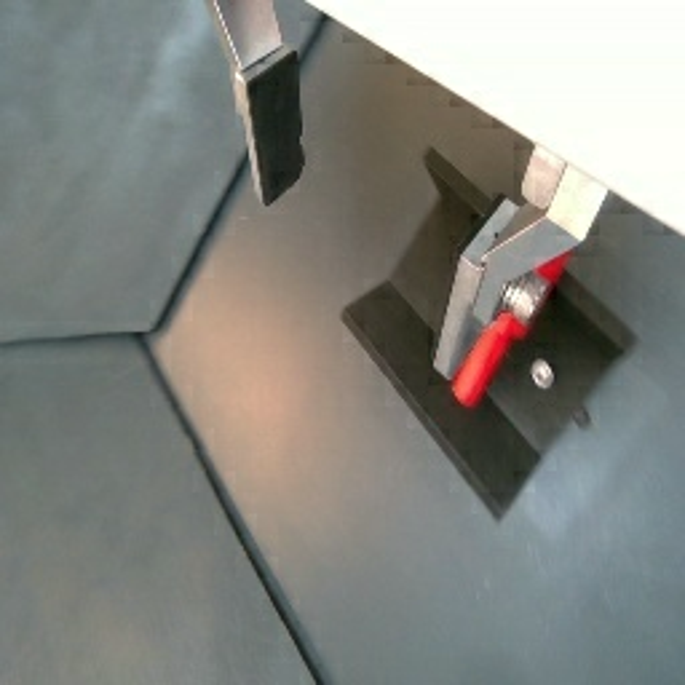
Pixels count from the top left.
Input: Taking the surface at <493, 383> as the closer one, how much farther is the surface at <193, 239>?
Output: ~112 mm
